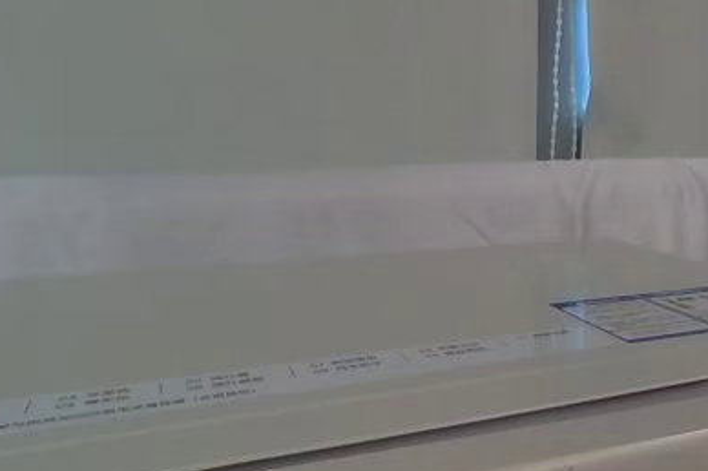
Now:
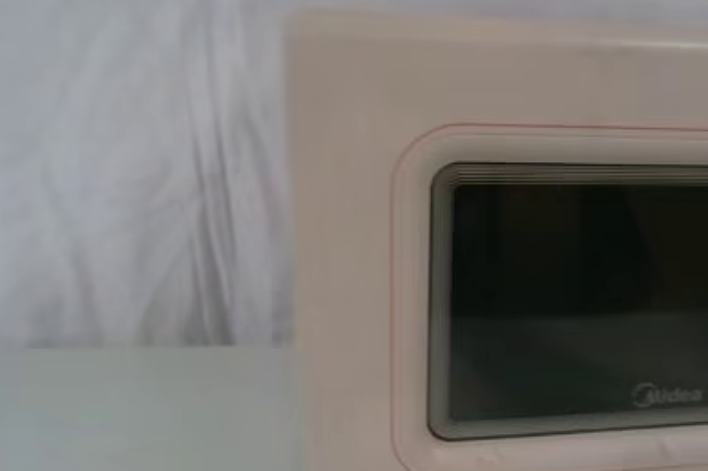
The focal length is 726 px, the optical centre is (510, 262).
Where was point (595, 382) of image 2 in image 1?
out of view
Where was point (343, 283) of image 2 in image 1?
out of view
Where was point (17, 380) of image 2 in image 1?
out of view
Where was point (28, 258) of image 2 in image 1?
out of view
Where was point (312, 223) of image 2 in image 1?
out of view
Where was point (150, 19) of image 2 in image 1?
out of view
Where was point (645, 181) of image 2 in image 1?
out of view
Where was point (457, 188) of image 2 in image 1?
out of view
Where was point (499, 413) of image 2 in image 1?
out of view
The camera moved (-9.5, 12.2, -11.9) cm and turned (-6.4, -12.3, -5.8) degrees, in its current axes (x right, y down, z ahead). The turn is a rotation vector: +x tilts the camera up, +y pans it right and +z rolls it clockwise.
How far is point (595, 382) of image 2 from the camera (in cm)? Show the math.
Match in image 1: out of view, so can't triangulate
Depth ≈ 33.2 cm
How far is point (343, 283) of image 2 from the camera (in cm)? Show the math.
Match in image 1: out of view, so can't triangulate
Depth ≈ 28.4 cm
